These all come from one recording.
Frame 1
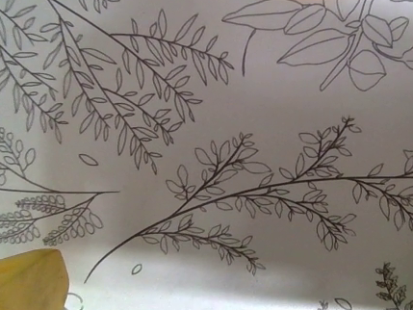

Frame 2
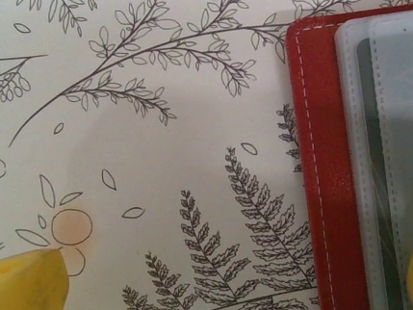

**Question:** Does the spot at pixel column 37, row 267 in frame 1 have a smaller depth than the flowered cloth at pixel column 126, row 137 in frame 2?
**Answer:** yes

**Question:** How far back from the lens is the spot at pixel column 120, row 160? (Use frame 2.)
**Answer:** 11.5 cm

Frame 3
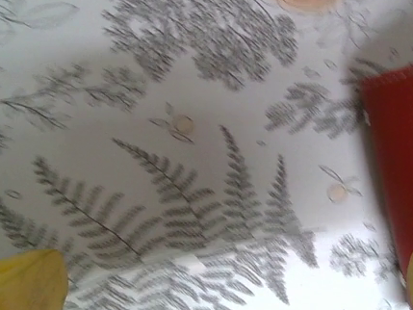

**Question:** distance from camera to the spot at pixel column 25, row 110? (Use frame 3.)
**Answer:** 14.9 cm

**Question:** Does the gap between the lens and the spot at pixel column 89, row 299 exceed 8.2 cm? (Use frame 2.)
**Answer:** yes

